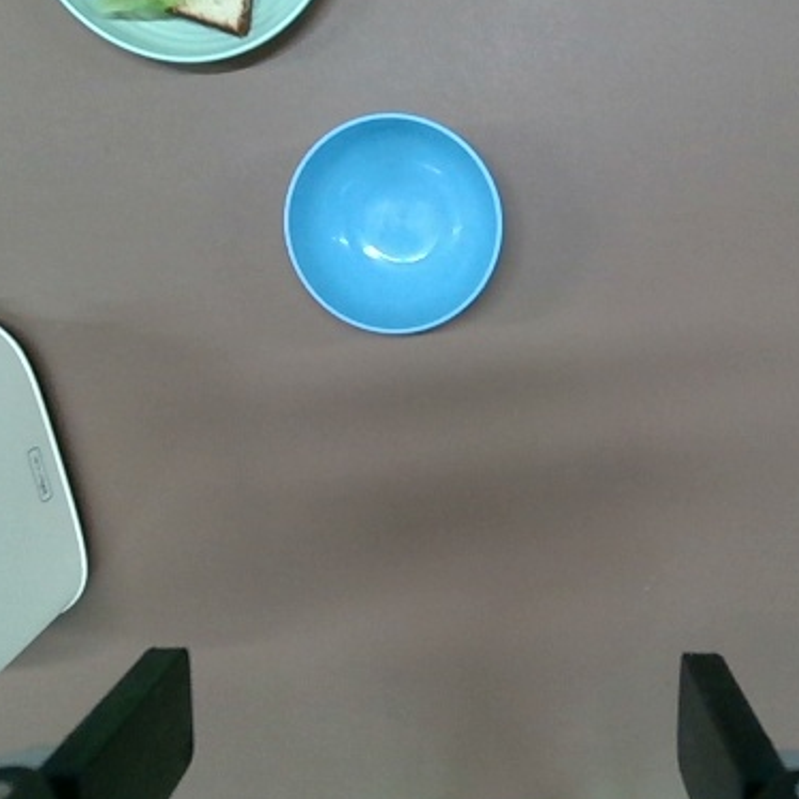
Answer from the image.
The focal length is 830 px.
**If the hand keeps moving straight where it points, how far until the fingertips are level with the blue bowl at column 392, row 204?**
roughly 39.5 centimetres

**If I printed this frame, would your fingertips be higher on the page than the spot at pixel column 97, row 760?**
yes

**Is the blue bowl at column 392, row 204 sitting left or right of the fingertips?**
left

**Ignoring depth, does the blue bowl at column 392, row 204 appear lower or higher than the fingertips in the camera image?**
higher

